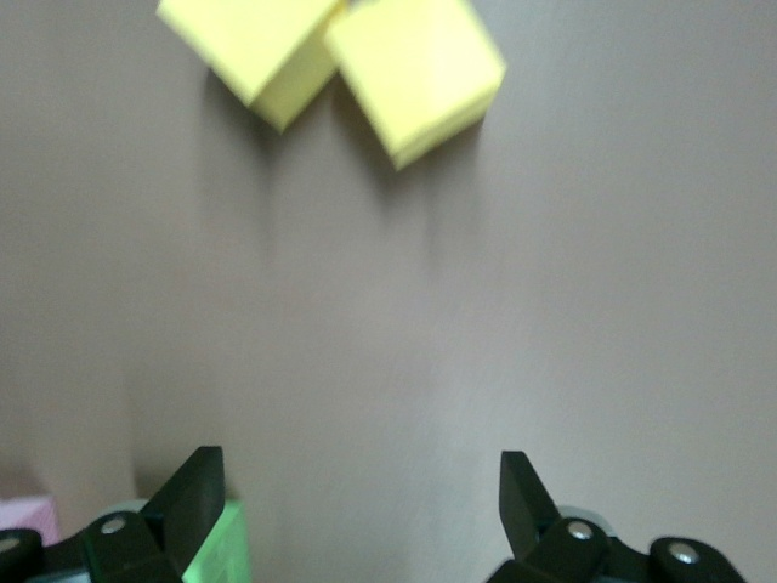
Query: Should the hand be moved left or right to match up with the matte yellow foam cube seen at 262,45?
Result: The matte yellow foam cube seen at 262,45? left.
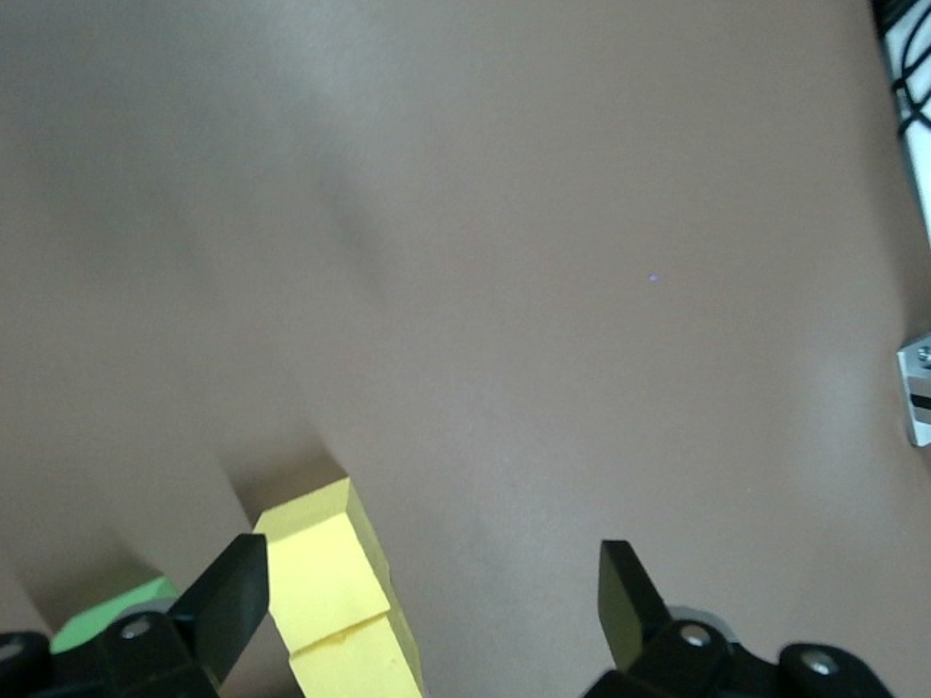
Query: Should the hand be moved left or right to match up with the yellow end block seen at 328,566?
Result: The yellow end block seen at 328,566? left.
